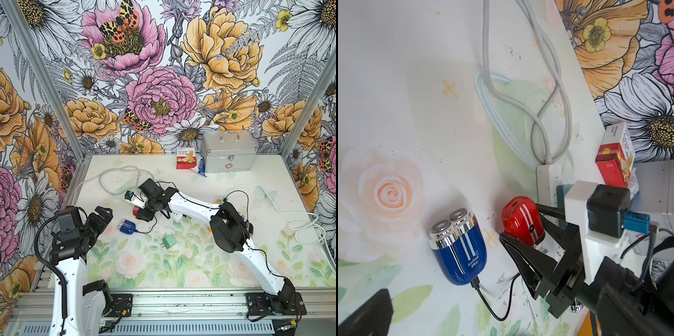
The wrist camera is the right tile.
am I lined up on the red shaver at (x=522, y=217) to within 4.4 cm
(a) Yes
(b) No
b
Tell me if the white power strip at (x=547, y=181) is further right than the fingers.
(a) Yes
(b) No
a
